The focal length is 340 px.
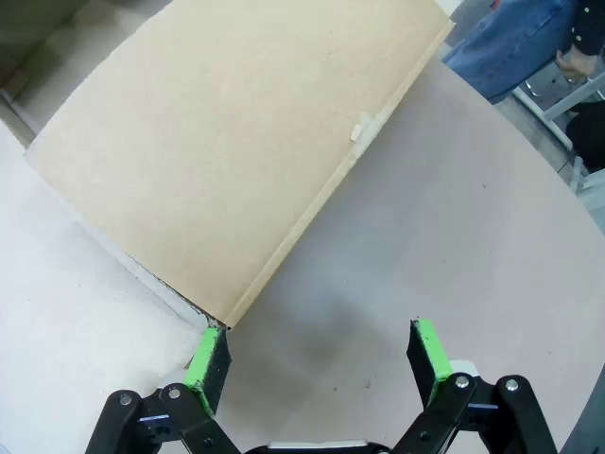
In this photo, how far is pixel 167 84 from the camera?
0.134 metres

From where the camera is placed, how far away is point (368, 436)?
0.797ft

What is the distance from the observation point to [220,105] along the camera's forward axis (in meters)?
0.142

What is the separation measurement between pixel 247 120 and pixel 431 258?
0.196m

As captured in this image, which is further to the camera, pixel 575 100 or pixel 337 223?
pixel 575 100

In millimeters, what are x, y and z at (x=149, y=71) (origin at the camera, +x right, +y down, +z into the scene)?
(-69, -73, 131)

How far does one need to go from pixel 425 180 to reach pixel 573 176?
1666 millimetres

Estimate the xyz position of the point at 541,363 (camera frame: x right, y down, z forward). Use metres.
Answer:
(0.243, 0.132, 0.272)

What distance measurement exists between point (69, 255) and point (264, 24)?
15.0 centimetres

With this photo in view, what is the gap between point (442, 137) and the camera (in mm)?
292

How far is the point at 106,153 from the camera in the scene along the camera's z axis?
0.126m

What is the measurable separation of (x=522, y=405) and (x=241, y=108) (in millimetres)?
155

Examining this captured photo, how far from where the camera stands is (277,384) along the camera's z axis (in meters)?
0.241

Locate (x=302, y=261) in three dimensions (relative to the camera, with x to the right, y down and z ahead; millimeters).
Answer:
(-1, 20, 258)

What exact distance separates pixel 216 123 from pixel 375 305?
0.605 feet

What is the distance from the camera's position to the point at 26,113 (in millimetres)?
240

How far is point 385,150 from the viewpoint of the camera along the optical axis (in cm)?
28.1

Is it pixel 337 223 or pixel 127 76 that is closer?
pixel 127 76

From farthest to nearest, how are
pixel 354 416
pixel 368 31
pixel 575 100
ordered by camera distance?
pixel 575 100 > pixel 354 416 > pixel 368 31

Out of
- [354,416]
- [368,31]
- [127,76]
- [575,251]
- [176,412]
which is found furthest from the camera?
[575,251]

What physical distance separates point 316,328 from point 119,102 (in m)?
0.200

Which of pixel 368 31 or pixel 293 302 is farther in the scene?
pixel 293 302

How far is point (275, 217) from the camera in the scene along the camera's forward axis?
0.150 metres
